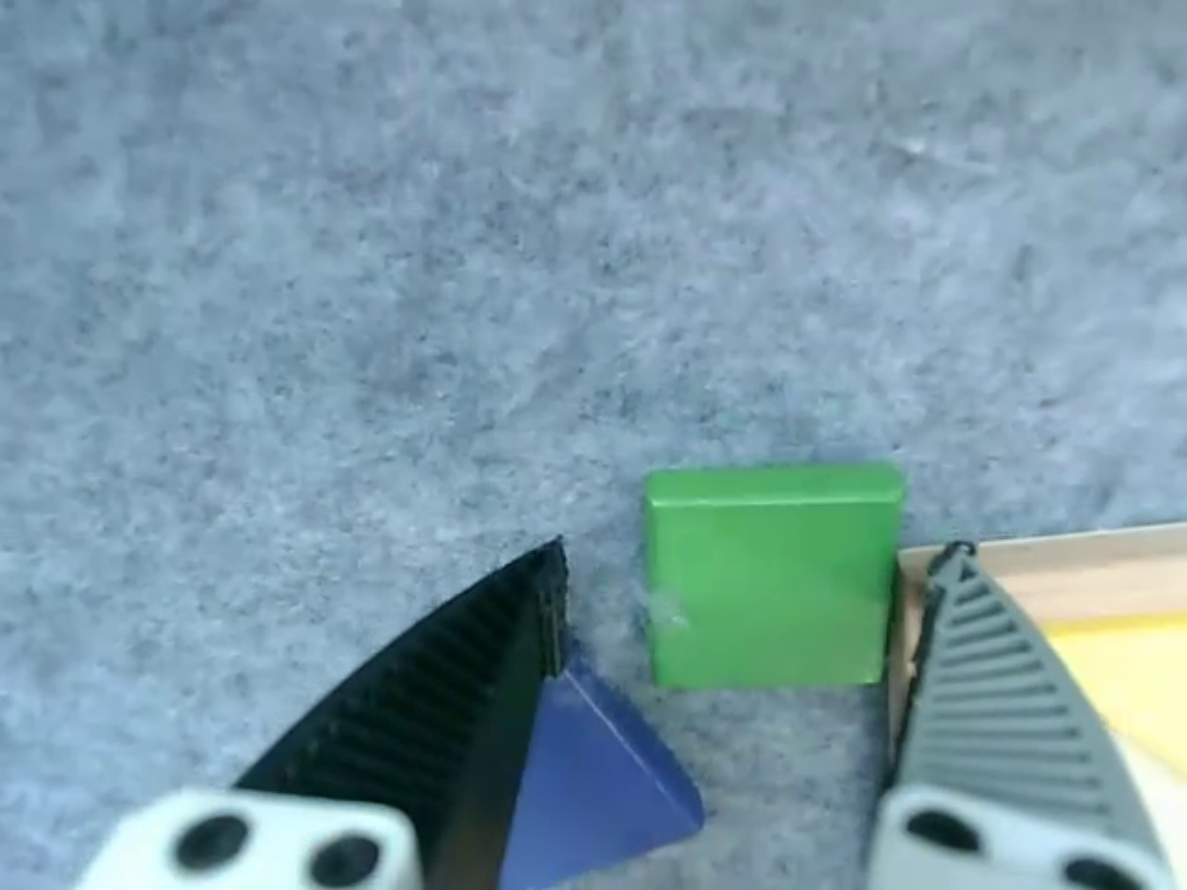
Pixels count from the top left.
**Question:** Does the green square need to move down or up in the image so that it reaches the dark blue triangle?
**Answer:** down

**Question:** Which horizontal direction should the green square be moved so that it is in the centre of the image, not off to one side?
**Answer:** left

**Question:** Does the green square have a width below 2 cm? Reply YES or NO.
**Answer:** NO

